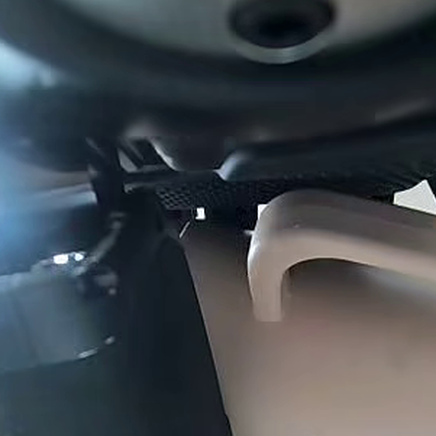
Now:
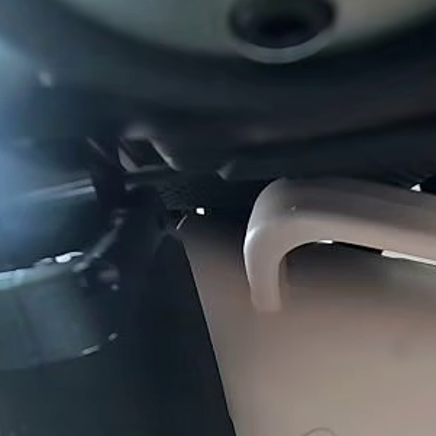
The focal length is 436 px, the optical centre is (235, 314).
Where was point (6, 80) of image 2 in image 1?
on the gripper
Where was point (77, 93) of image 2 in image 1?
on the gripper
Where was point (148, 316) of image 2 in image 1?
on the gripper
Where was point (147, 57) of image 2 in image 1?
on the gripper
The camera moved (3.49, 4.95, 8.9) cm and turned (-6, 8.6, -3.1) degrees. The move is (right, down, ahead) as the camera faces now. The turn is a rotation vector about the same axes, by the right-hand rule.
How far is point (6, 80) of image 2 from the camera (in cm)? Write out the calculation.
Match in image 1: it moves with the camera, so can't triangulate
Depth ≈ 4.8 cm
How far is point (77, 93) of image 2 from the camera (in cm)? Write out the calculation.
Match in image 1: it moves with the camera, so can't triangulate
Depth ≈ 4.8 cm
